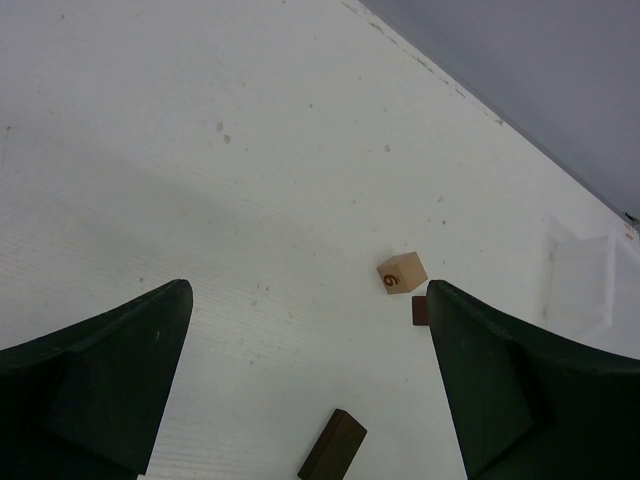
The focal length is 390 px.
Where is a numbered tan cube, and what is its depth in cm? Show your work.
Position in the image: (403, 274)
Opposite edges: (383, 282), (422, 265)
Apparent size = √((422 - 383)² + (282 - 265)²) = 43 px
True size ≈ 4.0 cm
Distance = focal length · true size / apparent size = 390 · 4.0 / 43 = 36.3 cm
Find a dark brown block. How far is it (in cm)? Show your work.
Position in the image: (330, 459)
Opposite edges: (317, 441), (351, 461)
Apparent size = √((351 - 317)² + (461 - 441)²) = 39 px
True size ≈ 3.2 cm
Distance = focal length · true size / apparent size = 390 · 3.2 / 39 = 32.0 cm
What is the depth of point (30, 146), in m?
0.249
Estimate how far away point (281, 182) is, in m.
0.344
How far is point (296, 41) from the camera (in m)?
0.385
